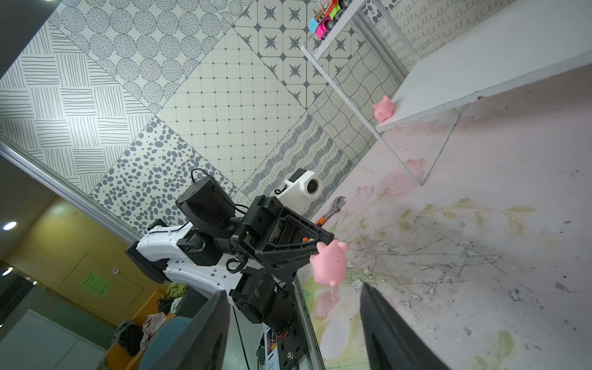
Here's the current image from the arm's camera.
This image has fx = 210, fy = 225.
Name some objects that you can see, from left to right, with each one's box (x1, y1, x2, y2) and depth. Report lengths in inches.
- white shelf: [313, 0, 366, 60]; 11.5 in
- white shelf: [376, 0, 592, 132]; 9.1 in

